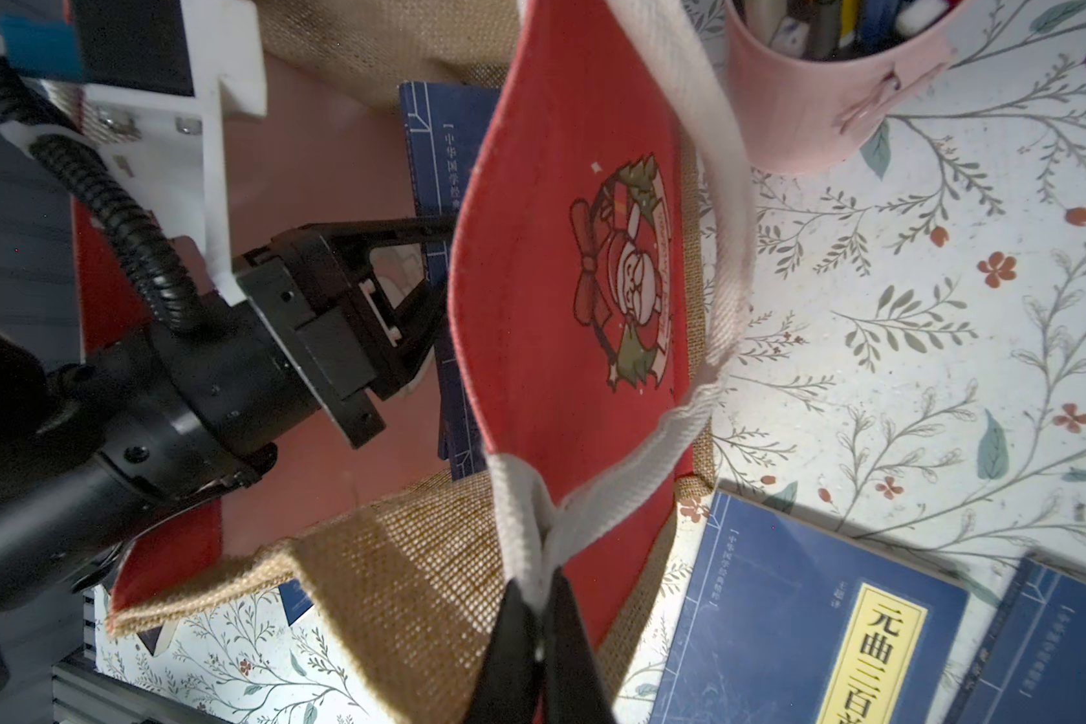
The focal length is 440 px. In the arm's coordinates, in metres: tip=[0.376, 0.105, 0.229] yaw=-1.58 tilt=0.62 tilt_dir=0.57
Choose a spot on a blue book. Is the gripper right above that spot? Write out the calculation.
Blue book: at (815, 631)
Spot straight below the gripper: (663, 450)
Offset right in the picture ≈ 0.091 m
Offset up in the picture ≈ -0.095 m
Picture right, in the arm's axes = (cos(yaw), sin(yaw)) = (cos(-1.58), sin(-1.58)) = (-0.009, -1.000)
Picture up, in the arm's axes = (-sin(yaw), cos(yaw)) = (1.000, -0.009)
Move = offset right · picture right + offset up · picture up = 0.091 · (-0.009, -1.000) + (-0.095) · (1.000, -0.009) = (-0.096, -0.090) m
Goal = tip + move = (0.376, 0.105) + (-0.096, -0.090) = (0.280, 0.015) m
Distance to move = √((-0.096)² + (-0.090)²) = 0.132 m
Lined up (within 0.02 m)? 0.132 ≥ 0.02, so no
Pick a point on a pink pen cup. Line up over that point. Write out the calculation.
Pink pen cup: at (811, 109)
Spot straight below the gripper: (663, 450)
Offset right in the picture ≈ 0.076 m
Offset up in the picture ≈ 0.159 m
Picture right, in the arm's axes = (cos(yaw), sin(yaw)) = (cos(-1.58), sin(-1.58)) = (-0.009, -1.000)
Picture up, in the arm's axes = (-sin(yaw), cos(yaw)) = (1.000, -0.009)
Move = offset right · picture right + offset up · picture up = 0.076 · (-0.009, -1.000) + 0.159 · (1.000, -0.009) = (0.158, -0.077) m
Goal = tip + move = (0.376, 0.105) + (0.158, -0.077) = (0.534, 0.028) m
Distance to move = √(0.158² + (-0.077)²) = 0.176 m
Lined up to begin with (within 0.02 m)? 0.176 ≥ 0.02, so no
